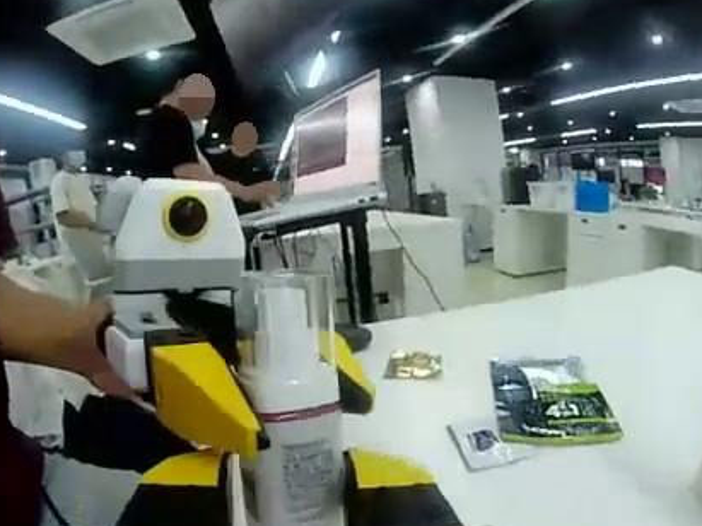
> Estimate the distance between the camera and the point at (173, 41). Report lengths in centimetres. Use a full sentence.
Looking through the camera, the point at (173, 41) is about 234.0 centimetres away.
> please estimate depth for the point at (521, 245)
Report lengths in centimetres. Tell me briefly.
The camera depth at the point at (521, 245) is 334.1 centimetres.
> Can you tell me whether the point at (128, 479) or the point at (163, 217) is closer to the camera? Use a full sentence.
The point at (128, 479) and the point at (163, 217) differ in depth, and the closer of them is the point at (163, 217).
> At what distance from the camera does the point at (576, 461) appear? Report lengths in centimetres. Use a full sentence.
Seen from the camera, the point at (576, 461) lies at a depth of 20.2 centimetres.
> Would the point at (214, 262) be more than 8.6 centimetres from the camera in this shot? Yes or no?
Yes
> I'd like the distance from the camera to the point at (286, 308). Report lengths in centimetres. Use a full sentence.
Looking through the camera, the point at (286, 308) is about 8.9 centimetres away.
